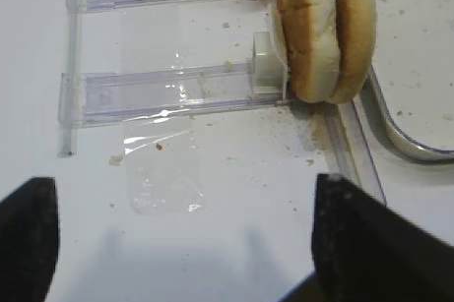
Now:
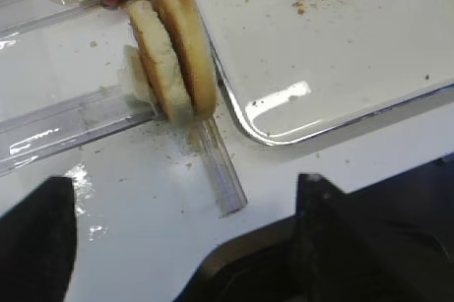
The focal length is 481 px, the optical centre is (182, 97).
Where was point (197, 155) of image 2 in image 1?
[321, 153]
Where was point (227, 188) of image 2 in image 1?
hidden
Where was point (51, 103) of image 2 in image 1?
[172, 69]
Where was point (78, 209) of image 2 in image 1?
[176, 176]
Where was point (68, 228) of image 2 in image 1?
on the gripper
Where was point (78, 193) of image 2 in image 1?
[179, 160]
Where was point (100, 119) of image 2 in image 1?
[219, 94]
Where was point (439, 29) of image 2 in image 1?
out of view
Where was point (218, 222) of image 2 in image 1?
hidden
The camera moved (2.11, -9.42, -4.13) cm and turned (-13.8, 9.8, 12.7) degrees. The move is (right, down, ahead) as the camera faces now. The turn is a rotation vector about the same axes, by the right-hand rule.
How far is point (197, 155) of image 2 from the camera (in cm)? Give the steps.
In image 1: (321, 153)
Lens distortion: small
Without the rotation = (321, 153) rotated by (13.8, -9.8, -12.7) degrees = (232, 15)
Disparity in y = 15 - 155 = -140 px
Pixels from centre = 15 - 97 = -82 px
Depth = (focal length · move down - pixels from centre · move ahead) / disparity = (481 · (-9.42) - (-82) · (-4.13)) / (-140) = (-4531.02 - 338.66) / (-140) = -4869.68 / (-140) = 34.8 cm
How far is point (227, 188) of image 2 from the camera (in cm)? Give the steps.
In image 1: hidden, so can't triangulate
Depth ≈ 33.9 cm
